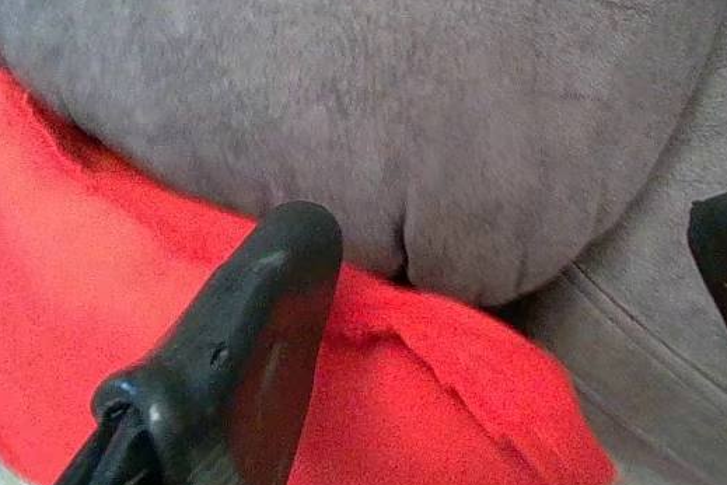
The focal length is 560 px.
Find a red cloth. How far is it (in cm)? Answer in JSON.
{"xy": [443, 421], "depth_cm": 10.0}
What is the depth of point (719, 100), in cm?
18.1
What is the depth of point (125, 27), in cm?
13.3
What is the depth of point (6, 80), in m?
0.16
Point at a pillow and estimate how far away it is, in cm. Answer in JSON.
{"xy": [447, 49], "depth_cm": 12.7}
